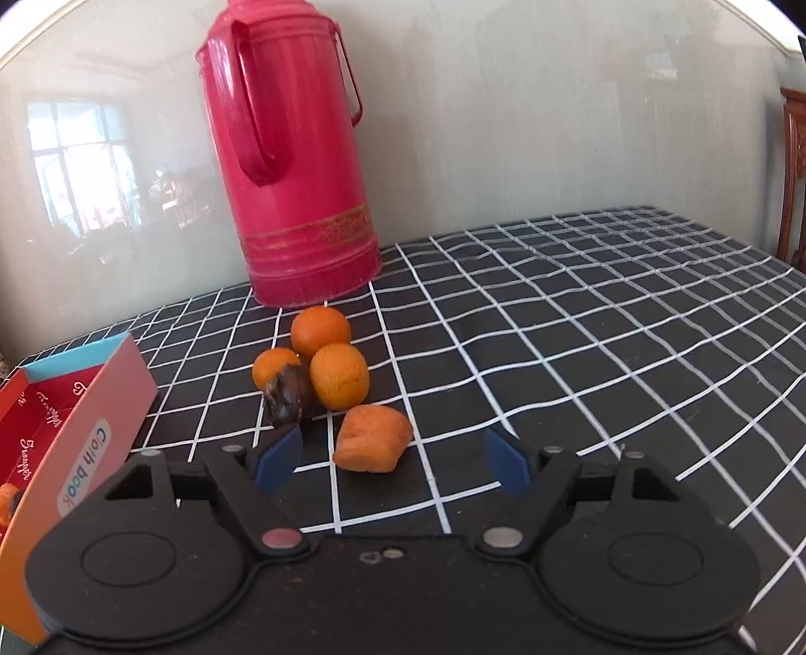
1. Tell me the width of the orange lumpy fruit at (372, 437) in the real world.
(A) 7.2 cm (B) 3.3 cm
B
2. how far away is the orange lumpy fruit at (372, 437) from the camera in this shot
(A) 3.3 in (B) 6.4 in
B
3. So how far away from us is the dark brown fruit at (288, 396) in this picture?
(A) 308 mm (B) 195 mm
B
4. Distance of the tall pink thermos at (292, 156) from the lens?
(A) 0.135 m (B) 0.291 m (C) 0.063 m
B
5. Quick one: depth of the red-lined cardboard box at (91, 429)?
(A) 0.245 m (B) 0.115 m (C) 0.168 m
C
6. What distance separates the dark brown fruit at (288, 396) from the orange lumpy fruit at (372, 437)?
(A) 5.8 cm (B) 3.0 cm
A
